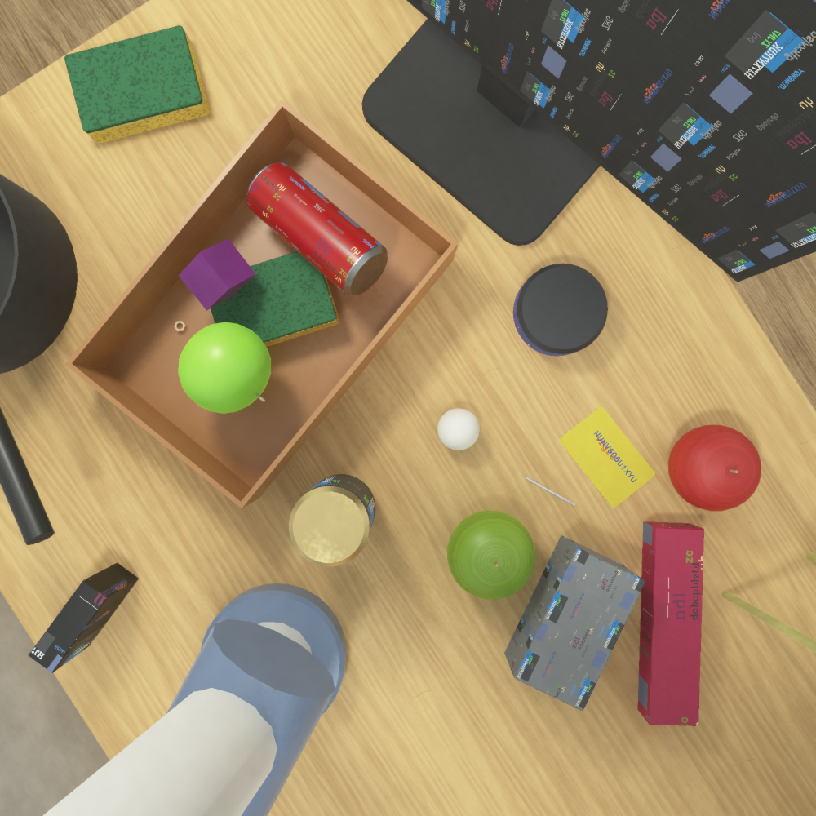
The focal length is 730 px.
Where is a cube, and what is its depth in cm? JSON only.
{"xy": [216, 274], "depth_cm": 62.2}
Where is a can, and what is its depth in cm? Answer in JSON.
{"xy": [333, 521], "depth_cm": 59.5}
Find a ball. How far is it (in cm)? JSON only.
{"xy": [458, 429], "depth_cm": 67.8}
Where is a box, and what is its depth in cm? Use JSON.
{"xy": [572, 623], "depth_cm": 64.7}
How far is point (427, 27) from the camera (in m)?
0.709
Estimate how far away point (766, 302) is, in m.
1.328
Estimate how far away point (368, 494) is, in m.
0.673
